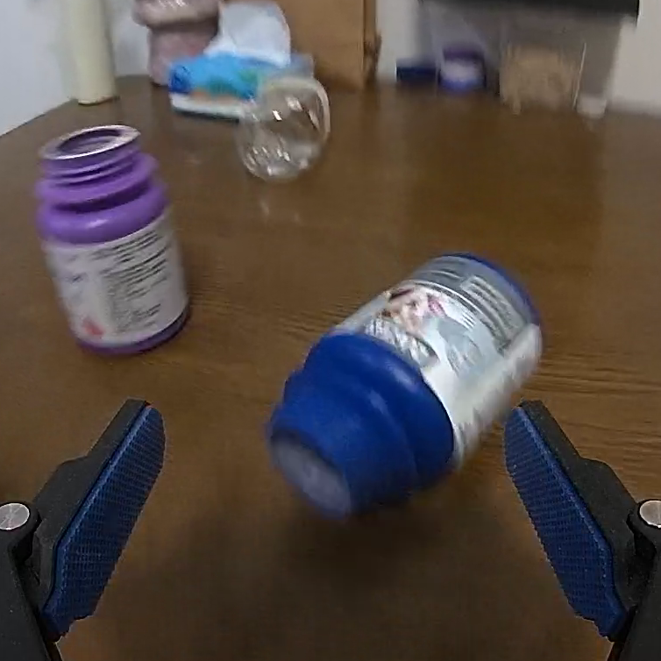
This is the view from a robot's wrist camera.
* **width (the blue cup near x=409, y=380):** 5.7 centimetres
